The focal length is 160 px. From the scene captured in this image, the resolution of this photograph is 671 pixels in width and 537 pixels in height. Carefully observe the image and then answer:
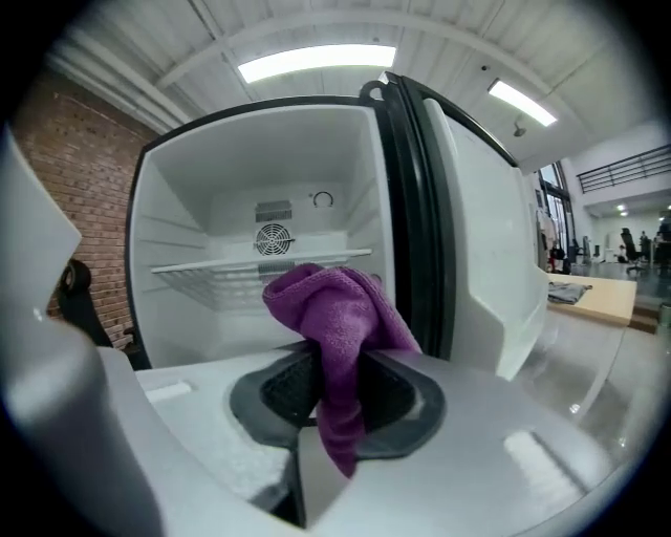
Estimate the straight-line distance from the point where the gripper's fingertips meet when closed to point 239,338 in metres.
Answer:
0.364

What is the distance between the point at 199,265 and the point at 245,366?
0.193 metres

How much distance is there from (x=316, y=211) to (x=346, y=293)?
302 millimetres

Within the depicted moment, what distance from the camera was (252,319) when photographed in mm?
348

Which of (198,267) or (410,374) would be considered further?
(198,267)

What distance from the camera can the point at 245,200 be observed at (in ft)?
1.103

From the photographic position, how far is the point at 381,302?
0.094m

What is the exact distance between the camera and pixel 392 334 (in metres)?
0.092

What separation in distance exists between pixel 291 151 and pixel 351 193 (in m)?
0.129

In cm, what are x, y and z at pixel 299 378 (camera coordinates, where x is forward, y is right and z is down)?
(7.2, -2.2, 6.0)

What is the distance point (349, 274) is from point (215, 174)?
35.0 cm

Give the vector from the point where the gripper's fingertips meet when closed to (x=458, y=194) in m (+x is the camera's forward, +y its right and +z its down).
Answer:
(0.018, 0.121, -0.121)

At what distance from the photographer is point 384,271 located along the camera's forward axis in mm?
168

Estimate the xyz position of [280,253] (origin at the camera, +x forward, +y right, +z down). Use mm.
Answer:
(344, -134, -27)

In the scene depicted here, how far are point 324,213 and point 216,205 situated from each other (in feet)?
0.907

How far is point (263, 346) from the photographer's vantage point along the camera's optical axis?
0.346 metres

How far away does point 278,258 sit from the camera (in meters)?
0.189

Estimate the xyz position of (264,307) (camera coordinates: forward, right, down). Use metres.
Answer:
(0.352, -0.180, 0.102)

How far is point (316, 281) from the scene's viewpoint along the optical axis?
9.7cm

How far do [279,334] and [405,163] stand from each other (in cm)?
40.6

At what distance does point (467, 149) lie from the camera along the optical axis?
139 mm

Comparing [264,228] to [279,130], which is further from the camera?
[264,228]

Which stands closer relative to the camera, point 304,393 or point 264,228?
point 304,393

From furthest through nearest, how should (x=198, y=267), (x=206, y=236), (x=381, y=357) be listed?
(x=206, y=236), (x=198, y=267), (x=381, y=357)

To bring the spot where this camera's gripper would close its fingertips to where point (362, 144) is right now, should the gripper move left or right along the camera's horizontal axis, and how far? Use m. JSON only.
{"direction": "right", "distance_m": 0.037}

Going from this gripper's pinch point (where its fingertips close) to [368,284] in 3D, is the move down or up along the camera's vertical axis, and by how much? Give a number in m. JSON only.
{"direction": "up", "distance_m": 0.041}

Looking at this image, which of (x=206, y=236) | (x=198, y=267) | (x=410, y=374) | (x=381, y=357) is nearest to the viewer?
(x=410, y=374)
